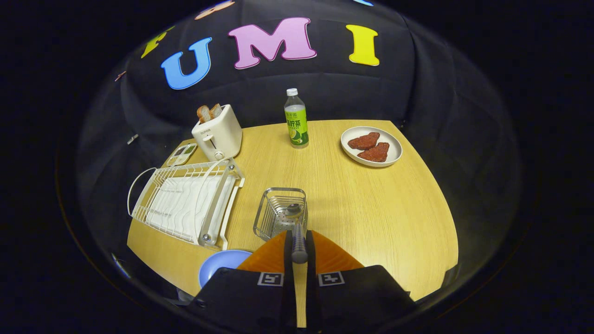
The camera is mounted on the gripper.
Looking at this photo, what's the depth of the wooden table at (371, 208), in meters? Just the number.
0.292

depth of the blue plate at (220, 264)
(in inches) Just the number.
8.5

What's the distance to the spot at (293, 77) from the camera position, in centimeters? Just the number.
52.4

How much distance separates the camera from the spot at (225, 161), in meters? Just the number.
0.343

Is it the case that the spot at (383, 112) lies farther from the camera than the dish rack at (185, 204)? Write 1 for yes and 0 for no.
1

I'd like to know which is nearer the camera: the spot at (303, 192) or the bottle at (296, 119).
spot at (303, 192)

